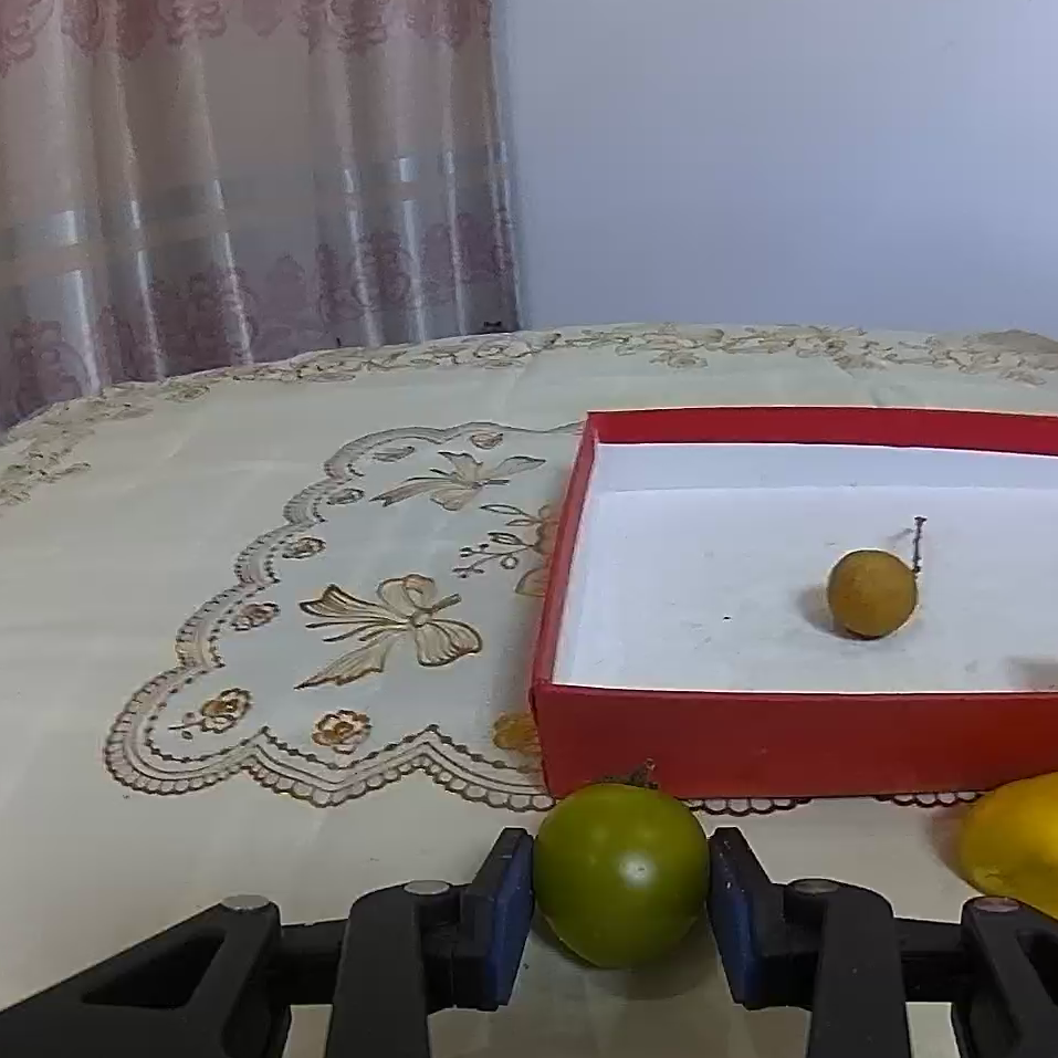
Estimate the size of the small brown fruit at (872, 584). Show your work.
Real size ≈ 2.6 cm
Edge pixels: (872, 550), (872, 638)
Apparent size = 638 - 550 = 88 px
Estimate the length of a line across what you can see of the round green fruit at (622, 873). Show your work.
Real size ≈ 3.2 cm
Edge pixels: (622, 783), (622, 969)
Apparent size = 969 - 783 = 186 px
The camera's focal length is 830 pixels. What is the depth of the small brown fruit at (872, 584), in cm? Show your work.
Depth = focal length * real size / apparent size = 830 * 2.6 / 88 = 24.5 cm
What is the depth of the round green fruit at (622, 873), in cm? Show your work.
Depth = focal length * real size / apparent size = 830 * 3.2 / 186 = 14.3 cm
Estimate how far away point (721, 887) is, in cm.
12.3
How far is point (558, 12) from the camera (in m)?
1.007
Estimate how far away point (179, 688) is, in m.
0.242
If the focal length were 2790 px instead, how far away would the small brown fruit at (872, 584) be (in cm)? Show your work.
Depth = focal length * real size / apparent size = 2790 * 2.6 / 88 = 82.4 cm
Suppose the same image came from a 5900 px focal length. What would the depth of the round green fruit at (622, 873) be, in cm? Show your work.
Depth = focal length * real size / apparent size = 5900 * 3.2 / 186 = 101.5 cm
